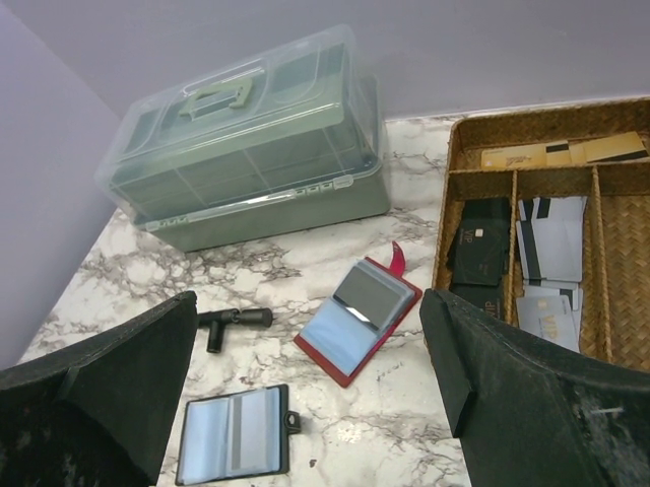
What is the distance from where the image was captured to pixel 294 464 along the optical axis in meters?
0.463

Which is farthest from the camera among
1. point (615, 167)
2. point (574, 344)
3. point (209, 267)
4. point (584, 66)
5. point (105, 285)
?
point (105, 285)

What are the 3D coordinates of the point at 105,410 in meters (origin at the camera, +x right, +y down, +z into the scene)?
(-0.049, 0.036, 0.087)

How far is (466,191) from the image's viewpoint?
0.550 m

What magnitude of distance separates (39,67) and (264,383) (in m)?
0.805

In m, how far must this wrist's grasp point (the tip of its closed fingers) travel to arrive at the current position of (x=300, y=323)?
0.426

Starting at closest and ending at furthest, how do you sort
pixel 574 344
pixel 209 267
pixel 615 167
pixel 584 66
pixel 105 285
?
pixel 574 344 → pixel 615 167 → pixel 584 66 → pixel 209 267 → pixel 105 285

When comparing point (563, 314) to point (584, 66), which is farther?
point (584, 66)

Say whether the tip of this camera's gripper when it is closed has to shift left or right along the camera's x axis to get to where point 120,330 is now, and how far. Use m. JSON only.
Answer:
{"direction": "left", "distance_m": 0.048}

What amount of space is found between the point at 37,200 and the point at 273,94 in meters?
0.620

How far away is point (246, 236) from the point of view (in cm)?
67.9

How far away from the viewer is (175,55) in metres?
0.746

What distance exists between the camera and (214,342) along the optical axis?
22.83 inches

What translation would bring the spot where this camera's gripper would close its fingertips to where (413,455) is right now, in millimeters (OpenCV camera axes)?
(97, 204, 273)

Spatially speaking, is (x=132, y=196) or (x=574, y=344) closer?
(x=574, y=344)

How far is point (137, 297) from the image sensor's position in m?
0.725

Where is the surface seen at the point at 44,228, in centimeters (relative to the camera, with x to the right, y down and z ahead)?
(-60.0, -3.7, 83.1)

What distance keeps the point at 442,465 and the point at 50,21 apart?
0.998 meters

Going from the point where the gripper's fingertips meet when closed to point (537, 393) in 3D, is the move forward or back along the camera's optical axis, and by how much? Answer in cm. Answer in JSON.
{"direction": "back", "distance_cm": 7.7}

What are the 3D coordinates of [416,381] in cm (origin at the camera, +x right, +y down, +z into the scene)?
(10.3, 15.8, 46.2)

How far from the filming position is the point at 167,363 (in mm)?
119

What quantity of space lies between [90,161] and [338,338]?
0.760 meters

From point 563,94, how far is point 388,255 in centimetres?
36.4

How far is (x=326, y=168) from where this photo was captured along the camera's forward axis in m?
0.522

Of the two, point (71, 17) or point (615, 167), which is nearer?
point (615, 167)

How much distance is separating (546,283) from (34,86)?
3.267ft

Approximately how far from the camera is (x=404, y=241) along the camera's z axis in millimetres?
572
